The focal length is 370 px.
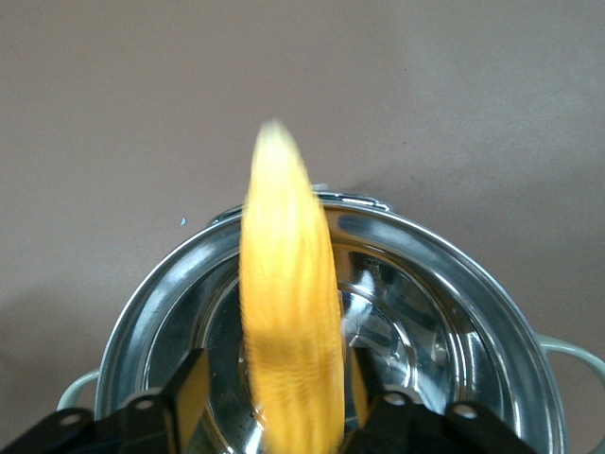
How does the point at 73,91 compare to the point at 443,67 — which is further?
the point at 73,91

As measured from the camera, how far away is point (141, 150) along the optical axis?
339 mm

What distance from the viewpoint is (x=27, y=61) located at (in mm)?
353

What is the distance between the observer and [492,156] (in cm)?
29.9

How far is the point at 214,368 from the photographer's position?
0.799 ft

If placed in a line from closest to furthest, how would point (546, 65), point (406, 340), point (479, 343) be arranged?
point (479, 343), point (406, 340), point (546, 65)

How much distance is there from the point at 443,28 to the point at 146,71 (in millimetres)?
267

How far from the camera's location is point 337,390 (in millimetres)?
190

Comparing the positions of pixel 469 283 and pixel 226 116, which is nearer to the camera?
pixel 469 283

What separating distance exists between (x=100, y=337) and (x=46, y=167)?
6.76 inches

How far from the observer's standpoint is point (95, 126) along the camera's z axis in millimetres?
345

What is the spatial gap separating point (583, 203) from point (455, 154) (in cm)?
10.7

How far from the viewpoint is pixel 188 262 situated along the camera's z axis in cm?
19.2

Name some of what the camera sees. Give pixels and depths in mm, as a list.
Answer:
- pot [455, 261]: 176 mm
- corn [289, 311]: 173 mm

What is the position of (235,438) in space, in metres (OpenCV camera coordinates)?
(-0.046, 0.142, 0.245)

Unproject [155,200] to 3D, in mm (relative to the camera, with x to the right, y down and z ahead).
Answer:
(-138, -26, 337)

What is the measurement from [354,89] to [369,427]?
0.280m

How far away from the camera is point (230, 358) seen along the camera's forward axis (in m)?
0.248
